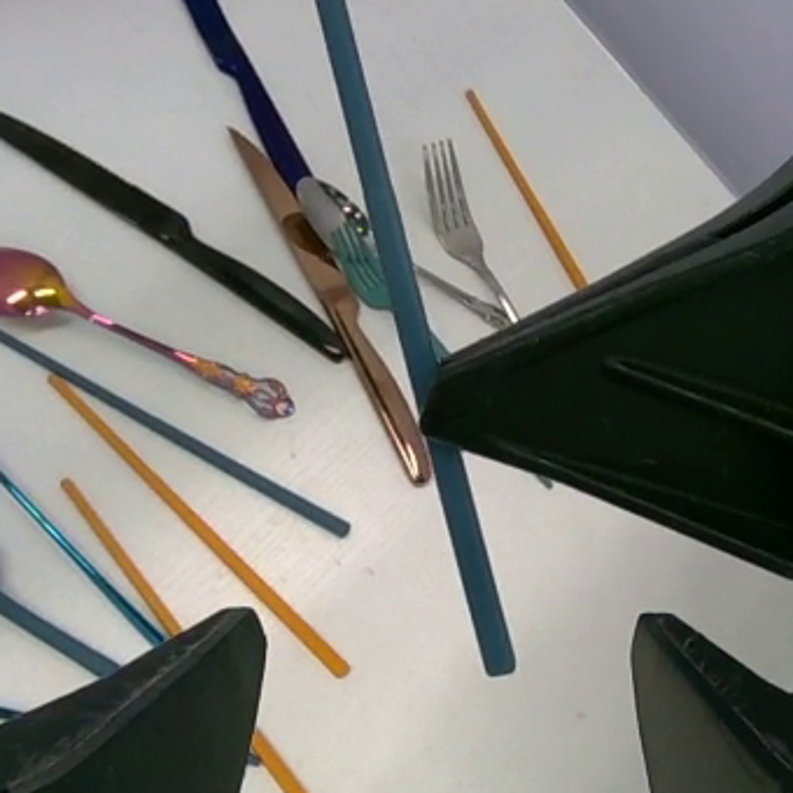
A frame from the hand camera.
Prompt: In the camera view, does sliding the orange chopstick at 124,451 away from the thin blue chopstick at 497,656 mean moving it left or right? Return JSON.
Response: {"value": "left"}

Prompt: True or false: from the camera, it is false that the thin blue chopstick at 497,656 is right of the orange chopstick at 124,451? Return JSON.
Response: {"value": "false"}

